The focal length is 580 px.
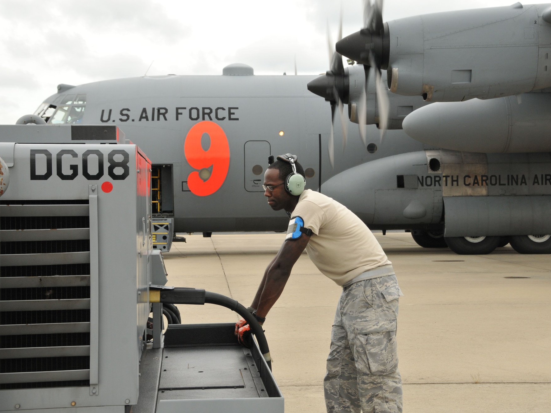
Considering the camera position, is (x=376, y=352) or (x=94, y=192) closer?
(x=94, y=192)

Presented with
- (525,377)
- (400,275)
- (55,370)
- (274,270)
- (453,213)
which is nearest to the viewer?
(55,370)

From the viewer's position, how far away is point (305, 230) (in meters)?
3.27

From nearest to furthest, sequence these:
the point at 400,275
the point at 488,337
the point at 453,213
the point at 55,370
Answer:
the point at 55,370, the point at 488,337, the point at 400,275, the point at 453,213

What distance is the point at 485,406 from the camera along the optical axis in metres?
4.11

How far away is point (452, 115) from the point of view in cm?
1215

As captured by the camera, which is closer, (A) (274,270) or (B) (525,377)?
(A) (274,270)

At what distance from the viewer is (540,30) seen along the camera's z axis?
9.94 metres

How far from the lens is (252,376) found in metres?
2.92

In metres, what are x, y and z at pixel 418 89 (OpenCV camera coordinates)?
(2.53, -2.06, 10.23)

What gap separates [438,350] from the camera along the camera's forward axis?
5.55m

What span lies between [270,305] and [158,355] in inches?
28.2

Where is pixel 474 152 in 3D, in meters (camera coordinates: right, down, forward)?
(4.47, -1.22, 12.96)

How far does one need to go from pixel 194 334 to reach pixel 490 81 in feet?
27.1

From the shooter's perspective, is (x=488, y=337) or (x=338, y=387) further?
(x=488, y=337)

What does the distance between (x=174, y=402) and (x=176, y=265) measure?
10.6m

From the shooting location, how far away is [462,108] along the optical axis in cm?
1223

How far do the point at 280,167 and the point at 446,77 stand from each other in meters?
7.48

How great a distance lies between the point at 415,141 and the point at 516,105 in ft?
9.76

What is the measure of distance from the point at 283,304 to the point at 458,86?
503cm

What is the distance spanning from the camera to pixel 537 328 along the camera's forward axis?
6.40 meters

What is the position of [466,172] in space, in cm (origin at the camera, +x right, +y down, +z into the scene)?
(457, -82, 1384)

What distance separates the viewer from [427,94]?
1025cm
